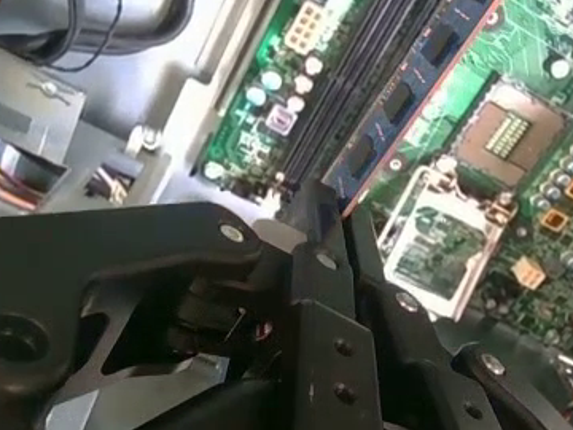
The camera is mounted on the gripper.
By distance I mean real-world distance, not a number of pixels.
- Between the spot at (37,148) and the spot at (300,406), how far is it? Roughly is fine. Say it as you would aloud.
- Two hundred six millimetres.
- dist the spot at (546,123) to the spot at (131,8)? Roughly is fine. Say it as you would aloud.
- One hundred ninety-two millimetres.
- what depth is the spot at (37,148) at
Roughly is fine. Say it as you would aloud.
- Two hundred forty-nine millimetres.
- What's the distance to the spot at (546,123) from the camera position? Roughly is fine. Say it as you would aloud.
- Two hundred eighty-two millimetres.
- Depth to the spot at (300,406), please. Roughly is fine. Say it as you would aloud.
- Seventy-four millimetres.
